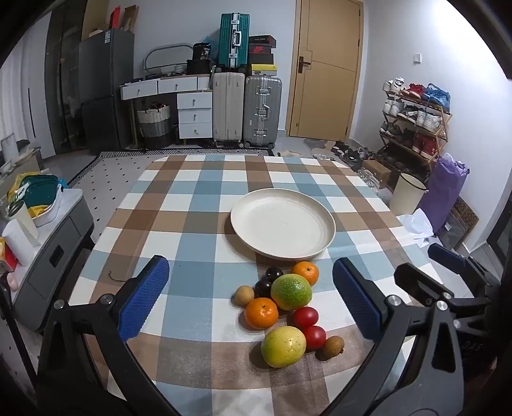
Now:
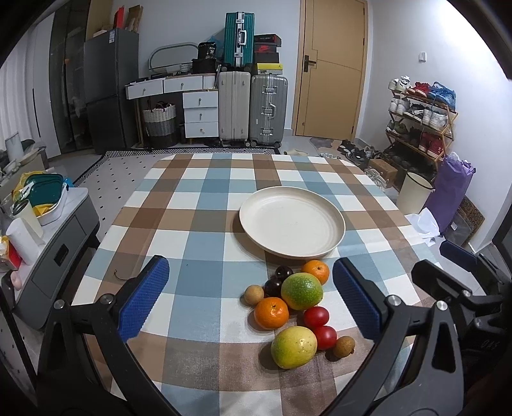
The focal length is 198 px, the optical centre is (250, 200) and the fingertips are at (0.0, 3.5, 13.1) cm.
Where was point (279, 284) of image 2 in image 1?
[269, 285]
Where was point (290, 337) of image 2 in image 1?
[280, 337]
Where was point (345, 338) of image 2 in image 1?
[334, 338]
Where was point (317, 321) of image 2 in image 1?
[306, 321]
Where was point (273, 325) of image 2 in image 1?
[263, 325]
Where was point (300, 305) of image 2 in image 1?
[289, 305]
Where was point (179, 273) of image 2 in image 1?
[172, 274]
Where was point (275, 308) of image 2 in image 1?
[265, 308]
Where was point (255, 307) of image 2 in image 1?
[246, 307]
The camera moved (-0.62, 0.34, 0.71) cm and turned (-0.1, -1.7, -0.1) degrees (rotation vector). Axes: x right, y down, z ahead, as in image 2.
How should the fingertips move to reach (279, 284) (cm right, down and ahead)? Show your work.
Match in image 1: (269, 285)
Lens distortion: small
Corrected for the turn = (269, 285) rotated by (0.1, 1.7, 0.1) degrees = (275, 285)
Shift in x = 275 - 279 = -4 px, too small to triangulate
Estimated depth ≈ 28.0 cm
Right of the camera ≈ 4.4 cm
Down from the camera ≈ 12.8 cm
Offset = (right, down, depth) - fingertips = (4.4, 12.8, 28.0) - (0.0, 3.5, 13.1) = (4.4, 9.3, 14.9) cm
Between the fingers? no
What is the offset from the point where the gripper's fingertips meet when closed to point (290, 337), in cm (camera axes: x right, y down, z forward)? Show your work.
Match in image 1: (280, 337)
Lens distortion: too large to triangulate
Estimated depth ≈ 18.8 cm
Right of the camera ≈ 4.7 cm
Down from the camera ≈ 16.2 cm
Offset = (right, down, depth) - fingertips = (4.7, 16.2, 18.8) - (0.0, 3.5, 13.1) = (4.7, 12.7, 5.7) cm
Between the fingers? no
